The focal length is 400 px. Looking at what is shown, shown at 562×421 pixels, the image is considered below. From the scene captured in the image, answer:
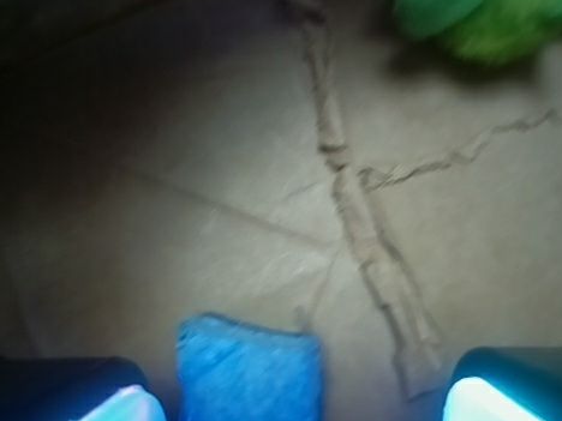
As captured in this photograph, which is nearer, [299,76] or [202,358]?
[202,358]

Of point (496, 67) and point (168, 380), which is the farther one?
point (496, 67)

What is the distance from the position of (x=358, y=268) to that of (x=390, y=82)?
0.052 metres

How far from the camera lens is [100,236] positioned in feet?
0.317

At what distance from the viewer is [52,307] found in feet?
0.306

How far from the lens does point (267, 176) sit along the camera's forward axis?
0.329 feet

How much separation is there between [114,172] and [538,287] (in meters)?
0.113

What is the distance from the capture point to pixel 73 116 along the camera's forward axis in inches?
4.03

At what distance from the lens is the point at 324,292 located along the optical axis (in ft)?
0.312

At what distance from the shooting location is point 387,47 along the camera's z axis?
112mm

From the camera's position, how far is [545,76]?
0.368 feet

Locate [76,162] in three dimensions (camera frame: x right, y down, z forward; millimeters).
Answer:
(-52, -12, 100)

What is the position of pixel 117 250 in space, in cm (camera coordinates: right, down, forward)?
(-4.0, 0.9, 9.6)

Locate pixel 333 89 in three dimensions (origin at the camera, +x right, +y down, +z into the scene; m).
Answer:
(0.014, -0.032, 0.107)

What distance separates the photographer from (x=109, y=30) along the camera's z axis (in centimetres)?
10.6

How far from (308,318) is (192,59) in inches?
2.86

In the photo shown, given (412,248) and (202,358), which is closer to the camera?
(202,358)

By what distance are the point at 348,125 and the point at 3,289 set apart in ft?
0.318

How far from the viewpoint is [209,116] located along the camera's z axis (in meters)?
0.103

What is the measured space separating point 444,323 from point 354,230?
33 millimetres
